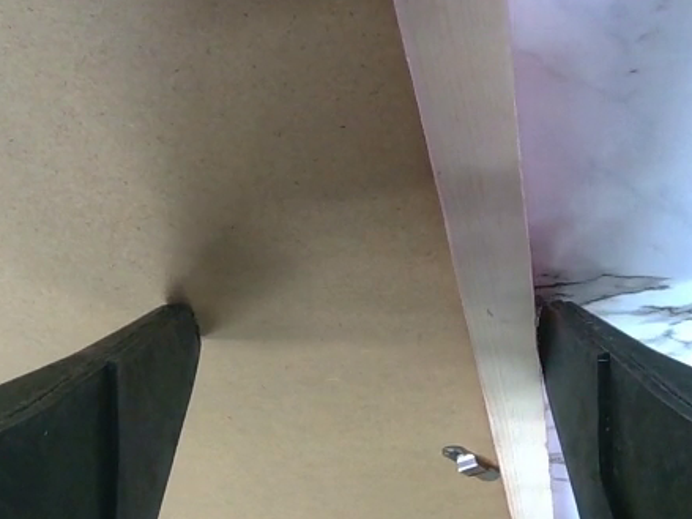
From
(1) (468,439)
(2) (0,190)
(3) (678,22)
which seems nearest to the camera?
(3) (678,22)

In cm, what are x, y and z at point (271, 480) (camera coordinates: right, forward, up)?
(-2.6, 22.8, -7.9)

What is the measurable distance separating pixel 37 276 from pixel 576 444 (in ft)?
0.43

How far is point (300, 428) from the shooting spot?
19.8 cm

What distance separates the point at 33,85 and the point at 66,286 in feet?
0.19

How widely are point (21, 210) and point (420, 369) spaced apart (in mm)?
104

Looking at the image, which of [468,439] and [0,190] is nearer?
[0,190]

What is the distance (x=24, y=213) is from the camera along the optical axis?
5.62 inches

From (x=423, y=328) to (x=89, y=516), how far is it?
0.273ft

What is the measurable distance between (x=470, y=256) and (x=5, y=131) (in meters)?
0.10

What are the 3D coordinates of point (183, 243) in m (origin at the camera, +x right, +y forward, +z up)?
(-0.037, 0.143, 0.004)

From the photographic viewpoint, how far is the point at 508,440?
17.4 cm

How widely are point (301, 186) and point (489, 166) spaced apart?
0.127ft

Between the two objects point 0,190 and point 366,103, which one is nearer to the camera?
point 366,103

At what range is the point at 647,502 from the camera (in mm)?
87

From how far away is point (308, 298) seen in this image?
15.2 cm

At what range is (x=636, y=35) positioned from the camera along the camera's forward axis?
0.316ft

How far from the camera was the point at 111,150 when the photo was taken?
126 mm

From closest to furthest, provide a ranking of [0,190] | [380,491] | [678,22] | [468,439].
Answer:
[678,22], [0,190], [468,439], [380,491]

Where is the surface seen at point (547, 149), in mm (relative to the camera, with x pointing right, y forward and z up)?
(39, 116, 21)

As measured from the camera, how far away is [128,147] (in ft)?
0.41

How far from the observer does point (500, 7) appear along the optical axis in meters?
0.09

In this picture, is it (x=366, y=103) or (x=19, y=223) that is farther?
(x=19, y=223)
